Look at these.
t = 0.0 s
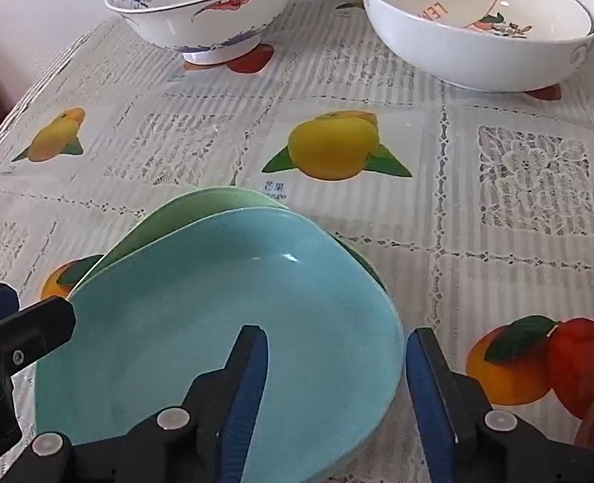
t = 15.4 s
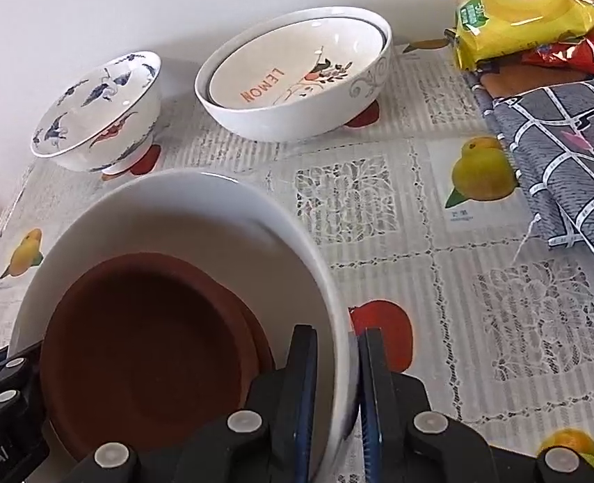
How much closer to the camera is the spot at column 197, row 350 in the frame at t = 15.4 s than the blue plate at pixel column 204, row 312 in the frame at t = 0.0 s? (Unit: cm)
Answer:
8.0 cm.
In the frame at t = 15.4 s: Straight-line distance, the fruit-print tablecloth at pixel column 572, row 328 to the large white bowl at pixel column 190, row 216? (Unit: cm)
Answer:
23.1 cm.
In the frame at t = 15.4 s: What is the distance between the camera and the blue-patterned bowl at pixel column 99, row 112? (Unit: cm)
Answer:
50.3 cm.
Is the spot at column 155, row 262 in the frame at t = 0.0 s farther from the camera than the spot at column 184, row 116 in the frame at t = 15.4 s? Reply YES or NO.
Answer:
NO.
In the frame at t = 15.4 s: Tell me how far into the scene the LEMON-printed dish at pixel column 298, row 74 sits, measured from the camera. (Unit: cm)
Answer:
45.5 cm.
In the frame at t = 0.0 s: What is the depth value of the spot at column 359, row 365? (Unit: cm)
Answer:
16.9 cm.
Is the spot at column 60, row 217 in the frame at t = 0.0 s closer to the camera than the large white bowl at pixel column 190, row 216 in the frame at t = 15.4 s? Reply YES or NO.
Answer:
NO.
